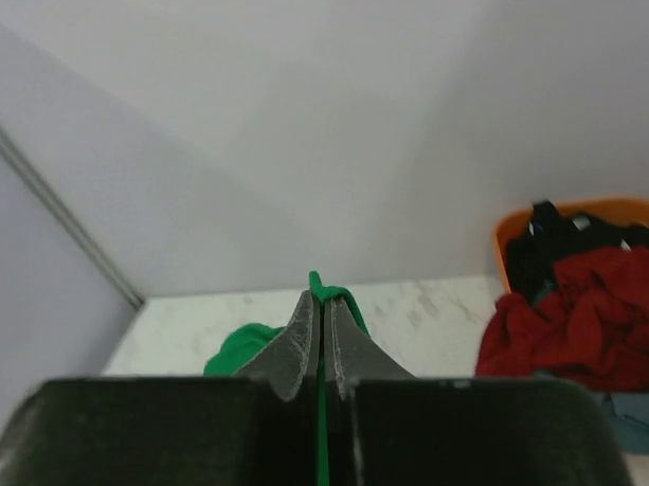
| real distance the spot at (204, 63) to the spot at (345, 264) | 48.8 centimeters |
| depth at the spot at (69, 369) | 95.9 centimeters |
| closer: the spot at (223, 7) or the spot at (316, 299) | The spot at (316, 299) |
| camera distance difference the spot at (204, 63) vs the spot at (614, 343) | 15.2 centimeters |
| closer: the spot at (352, 182) or the spot at (345, 264) | The spot at (352, 182) |
